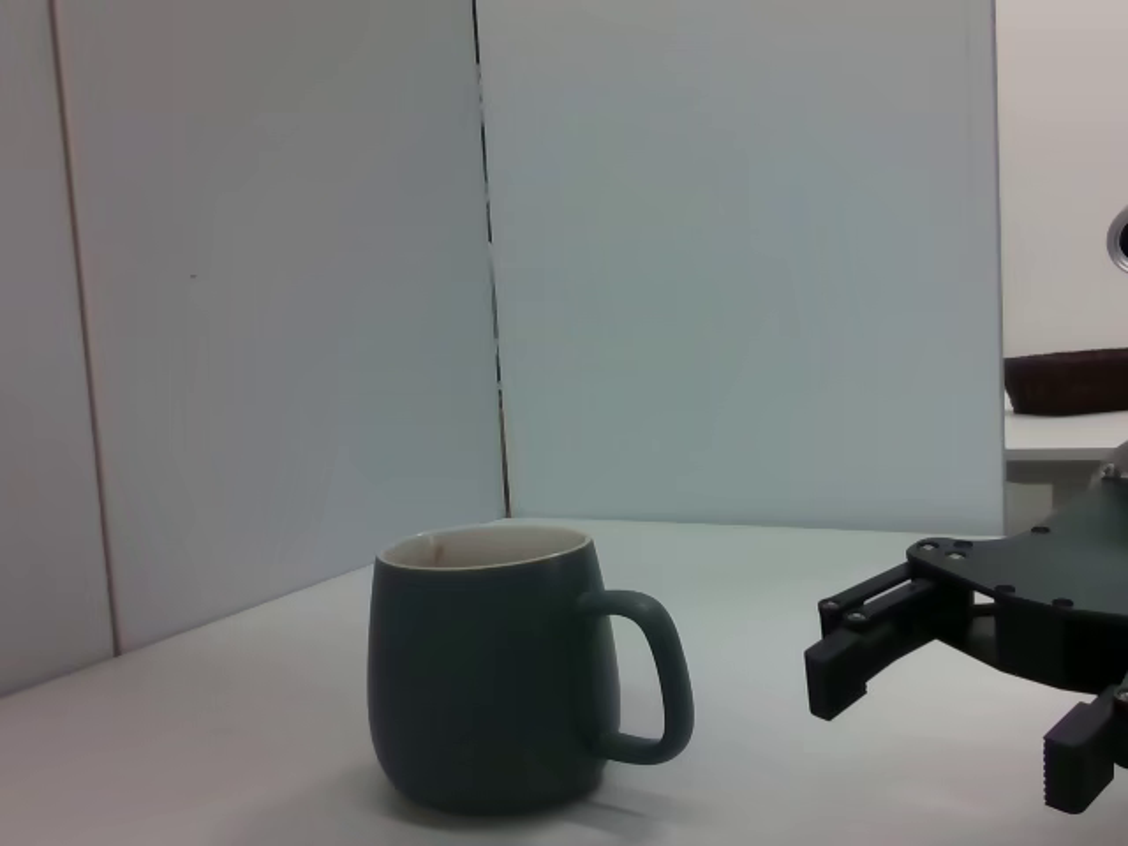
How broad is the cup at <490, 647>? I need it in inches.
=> 4.3 in.
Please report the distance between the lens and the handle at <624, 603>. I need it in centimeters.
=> 35.9 cm.
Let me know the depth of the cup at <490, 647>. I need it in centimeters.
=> 35.5 cm.
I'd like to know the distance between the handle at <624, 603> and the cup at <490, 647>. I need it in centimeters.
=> 4.7 cm.
